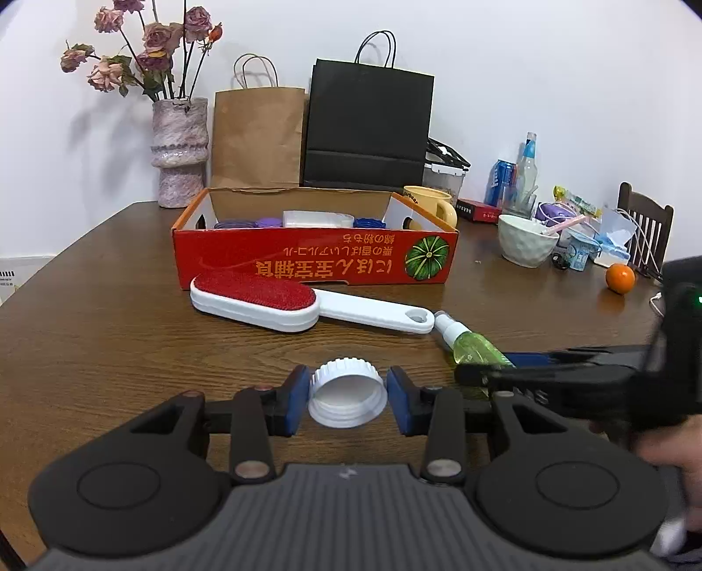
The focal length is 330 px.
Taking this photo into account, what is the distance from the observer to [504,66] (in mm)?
653

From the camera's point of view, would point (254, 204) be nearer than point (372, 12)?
Yes

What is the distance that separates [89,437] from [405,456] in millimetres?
215

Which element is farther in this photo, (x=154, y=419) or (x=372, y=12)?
(x=372, y=12)

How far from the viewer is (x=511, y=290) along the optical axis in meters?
0.423

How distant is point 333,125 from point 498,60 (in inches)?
20.31

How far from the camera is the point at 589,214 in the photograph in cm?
80.7

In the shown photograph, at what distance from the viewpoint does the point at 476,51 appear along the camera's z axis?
2.070ft

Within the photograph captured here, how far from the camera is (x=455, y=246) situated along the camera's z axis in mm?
388

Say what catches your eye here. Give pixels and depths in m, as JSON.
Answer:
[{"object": "orange", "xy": [620, 278], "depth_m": 0.462}, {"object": "brown paper bag", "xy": [256, 135], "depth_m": 0.628}, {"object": "red cardboard box", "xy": [314, 259], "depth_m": 0.351}, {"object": "white ribbed jar cap", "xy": [347, 395], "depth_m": 0.155}, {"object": "bottle", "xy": [472, 347], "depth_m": 0.242}, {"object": "black bag", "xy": [369, 127], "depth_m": 0.613}]

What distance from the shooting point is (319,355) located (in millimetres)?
267

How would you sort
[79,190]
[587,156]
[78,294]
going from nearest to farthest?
[78,294] → [79,190] → [587,156]

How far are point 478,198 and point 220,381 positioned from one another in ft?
2.709

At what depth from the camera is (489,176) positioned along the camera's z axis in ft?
2.651

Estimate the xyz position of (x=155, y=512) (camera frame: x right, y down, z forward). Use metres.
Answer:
(-0.034, 0.039, 0.040)

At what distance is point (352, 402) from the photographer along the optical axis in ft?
0.509

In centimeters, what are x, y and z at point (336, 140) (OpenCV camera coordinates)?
(-2.7, -31.2, 61.9)

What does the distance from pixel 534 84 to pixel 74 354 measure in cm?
111.1
